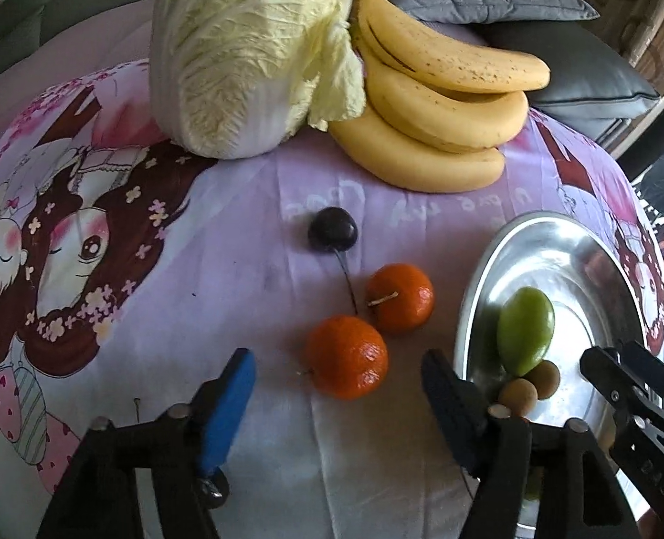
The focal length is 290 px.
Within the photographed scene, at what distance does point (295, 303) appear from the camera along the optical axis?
15.8 centimetres

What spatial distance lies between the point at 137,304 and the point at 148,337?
0.022 metres

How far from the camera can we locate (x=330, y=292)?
16.3cm

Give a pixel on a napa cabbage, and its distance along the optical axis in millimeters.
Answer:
(252, 46), 96 millimeters

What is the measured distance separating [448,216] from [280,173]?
0.122 meters

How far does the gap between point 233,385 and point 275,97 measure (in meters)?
0.134

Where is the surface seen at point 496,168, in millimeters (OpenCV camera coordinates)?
(138, -86, 207)

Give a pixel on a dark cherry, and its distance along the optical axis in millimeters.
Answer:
(332, 229), 160 millimeters

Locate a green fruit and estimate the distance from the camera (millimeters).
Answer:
[525, 332], 138 millimeters

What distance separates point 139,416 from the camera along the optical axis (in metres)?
0.122

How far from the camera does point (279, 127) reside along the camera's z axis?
0.522 ft

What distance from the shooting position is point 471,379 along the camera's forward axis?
151 mm

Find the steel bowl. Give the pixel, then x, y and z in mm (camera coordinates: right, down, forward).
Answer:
[481, 284], at (80, 8, 142)

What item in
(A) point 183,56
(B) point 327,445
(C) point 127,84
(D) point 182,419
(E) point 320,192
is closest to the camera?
(D) point 182,419

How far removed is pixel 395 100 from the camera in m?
0.153

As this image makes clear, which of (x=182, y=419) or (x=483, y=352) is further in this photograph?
(x=483, y=352)

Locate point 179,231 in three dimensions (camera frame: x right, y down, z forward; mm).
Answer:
(-96, -24, 165)

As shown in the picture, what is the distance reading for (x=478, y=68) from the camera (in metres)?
0.141

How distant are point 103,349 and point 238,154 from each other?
151mm

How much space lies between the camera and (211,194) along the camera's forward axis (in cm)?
17.8

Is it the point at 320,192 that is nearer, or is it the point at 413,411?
the point at 413,411

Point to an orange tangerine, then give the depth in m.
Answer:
(346,357), 0.124 m
